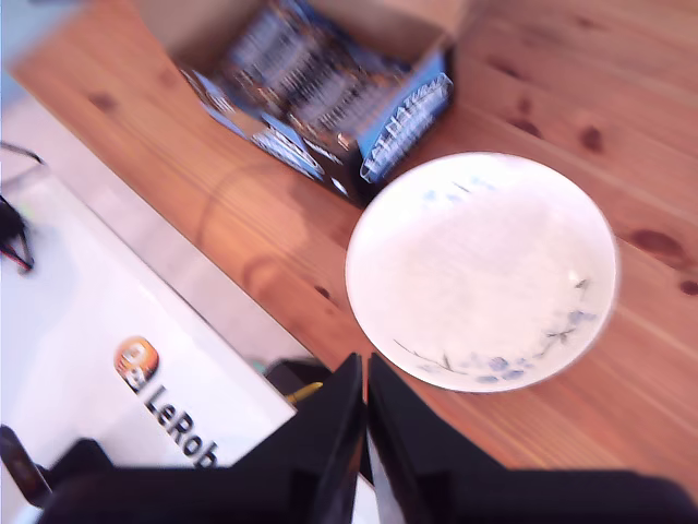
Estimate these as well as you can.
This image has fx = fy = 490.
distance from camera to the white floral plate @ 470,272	394 mm.
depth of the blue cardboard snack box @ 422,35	432 mm.
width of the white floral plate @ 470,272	193 mm.
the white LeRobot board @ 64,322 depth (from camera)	451 mm.
